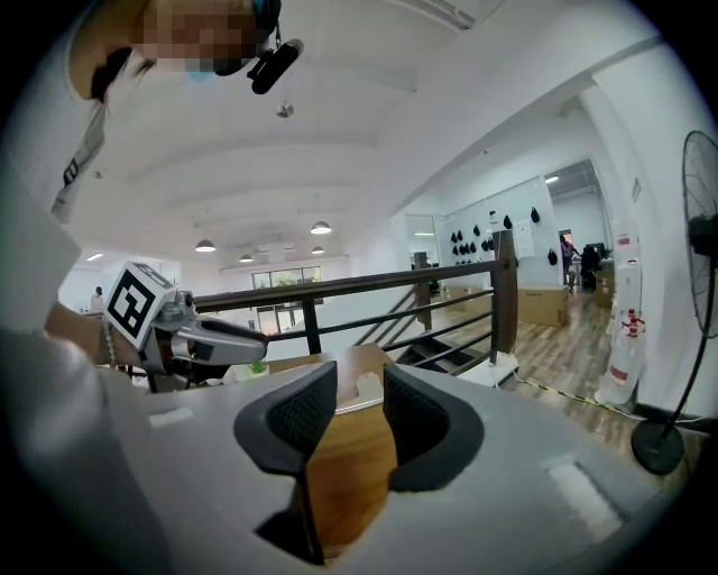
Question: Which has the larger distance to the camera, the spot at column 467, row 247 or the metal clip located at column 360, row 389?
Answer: spot at column 467, row 247

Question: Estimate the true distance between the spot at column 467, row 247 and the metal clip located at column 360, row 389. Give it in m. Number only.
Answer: 4.13

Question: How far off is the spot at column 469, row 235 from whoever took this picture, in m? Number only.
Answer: 3.38

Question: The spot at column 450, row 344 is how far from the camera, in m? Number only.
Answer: 1.97

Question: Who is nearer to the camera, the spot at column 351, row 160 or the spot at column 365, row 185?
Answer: spot at column 351, row 160

